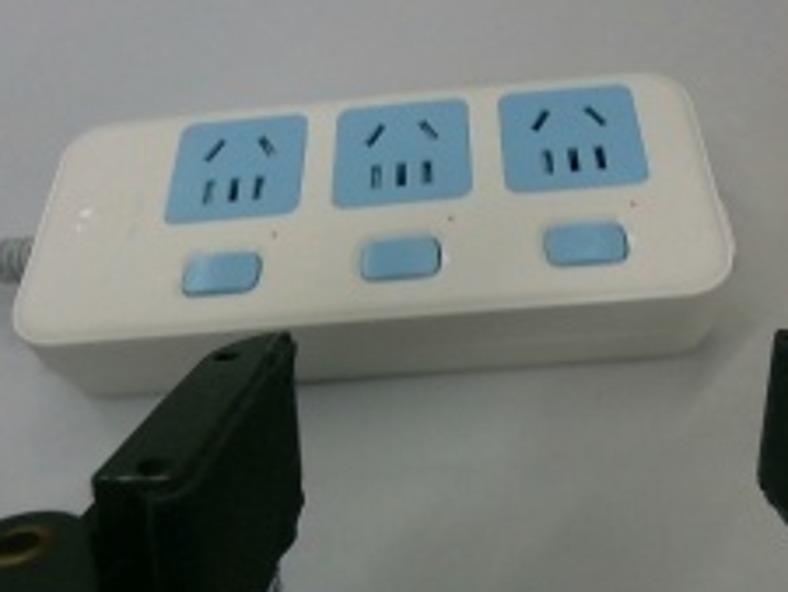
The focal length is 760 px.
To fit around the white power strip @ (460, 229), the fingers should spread 7.2 centimetres.
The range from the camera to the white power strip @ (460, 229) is 17.7 centimetres.
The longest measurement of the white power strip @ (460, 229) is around 16.5 centimetres.
